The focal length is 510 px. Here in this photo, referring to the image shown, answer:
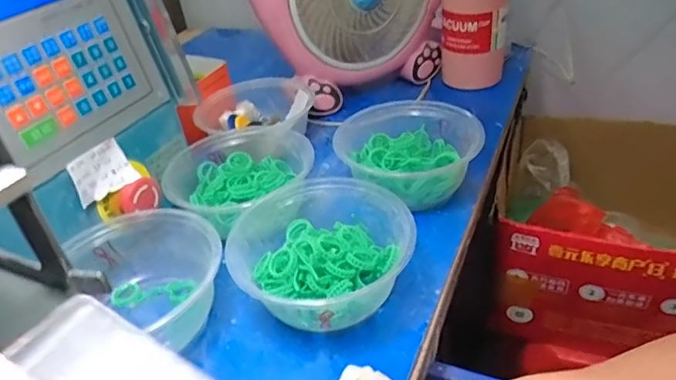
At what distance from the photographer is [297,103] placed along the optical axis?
614mm

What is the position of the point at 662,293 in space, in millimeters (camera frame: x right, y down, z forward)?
(350, 111, 548)

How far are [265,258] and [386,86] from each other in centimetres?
41.0

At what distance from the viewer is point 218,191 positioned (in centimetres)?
45.6

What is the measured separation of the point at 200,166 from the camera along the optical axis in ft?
1.660

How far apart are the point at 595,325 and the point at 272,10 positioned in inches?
20.88

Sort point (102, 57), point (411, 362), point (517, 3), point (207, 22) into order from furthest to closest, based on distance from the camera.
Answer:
point (207, 22) > point (517, 3) > point (102, 57) > point (411, 362)

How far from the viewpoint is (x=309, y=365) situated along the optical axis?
34.8cm

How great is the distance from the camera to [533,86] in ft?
2.994

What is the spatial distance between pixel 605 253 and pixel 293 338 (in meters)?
0.366

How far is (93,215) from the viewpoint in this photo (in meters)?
0.413

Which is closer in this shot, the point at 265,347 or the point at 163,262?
the point at 265,347

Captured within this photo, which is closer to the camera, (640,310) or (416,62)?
(640,310)

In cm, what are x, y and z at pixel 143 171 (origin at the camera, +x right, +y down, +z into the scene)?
(-17.0, -1.6, 44.2)

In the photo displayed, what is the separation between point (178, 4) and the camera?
1.011m

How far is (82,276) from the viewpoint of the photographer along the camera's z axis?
21.4 centimetres

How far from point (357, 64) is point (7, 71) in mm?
381

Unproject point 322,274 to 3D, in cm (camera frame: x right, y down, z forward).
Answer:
(-1.1, 6.1, 36.8)

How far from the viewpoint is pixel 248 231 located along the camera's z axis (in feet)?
1.292

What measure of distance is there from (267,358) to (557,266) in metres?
0.374

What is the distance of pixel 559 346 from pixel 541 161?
258 millimetres

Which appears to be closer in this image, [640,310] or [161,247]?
[161,247]

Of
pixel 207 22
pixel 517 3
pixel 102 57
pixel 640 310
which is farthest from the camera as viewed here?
pixel 207 22
